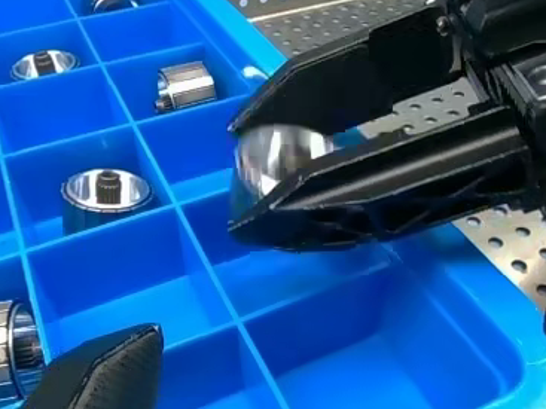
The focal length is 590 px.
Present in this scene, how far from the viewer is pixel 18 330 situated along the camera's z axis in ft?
0.565

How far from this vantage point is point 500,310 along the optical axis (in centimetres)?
13.8

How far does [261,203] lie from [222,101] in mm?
113

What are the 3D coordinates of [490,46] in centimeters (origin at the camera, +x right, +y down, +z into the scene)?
(4.9, -3.6, 13.3)

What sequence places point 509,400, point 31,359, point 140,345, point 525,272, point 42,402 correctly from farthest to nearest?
1. point 525,272
2. point 31,359
3. point 509,400
4. point 140,345
5. point 42,402

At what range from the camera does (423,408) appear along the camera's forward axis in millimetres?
174

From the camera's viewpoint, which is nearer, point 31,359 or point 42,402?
point 42,402

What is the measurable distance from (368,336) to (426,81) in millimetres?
85

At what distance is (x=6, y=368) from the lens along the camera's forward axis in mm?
165

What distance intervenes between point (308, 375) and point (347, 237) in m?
0.061

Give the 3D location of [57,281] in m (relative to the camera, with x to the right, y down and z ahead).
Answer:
(-0.073, 0.027, 0.198)

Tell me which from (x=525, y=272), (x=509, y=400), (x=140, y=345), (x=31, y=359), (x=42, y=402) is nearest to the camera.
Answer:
(x=42, y=402)

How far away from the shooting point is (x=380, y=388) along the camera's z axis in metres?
0.181

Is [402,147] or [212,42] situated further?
[212,42]

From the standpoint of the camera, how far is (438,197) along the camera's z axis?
0.135m

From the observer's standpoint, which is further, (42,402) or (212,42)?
(212,42)

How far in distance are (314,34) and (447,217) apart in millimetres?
306

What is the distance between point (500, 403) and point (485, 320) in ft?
0.076

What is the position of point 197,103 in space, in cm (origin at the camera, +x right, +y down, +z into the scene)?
(-3.3, -4.4, 26.5)

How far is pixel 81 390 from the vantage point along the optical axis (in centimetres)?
7.4

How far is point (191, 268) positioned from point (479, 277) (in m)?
0.101

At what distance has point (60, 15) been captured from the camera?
33.8 centimetres

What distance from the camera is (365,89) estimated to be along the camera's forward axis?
0.181 m
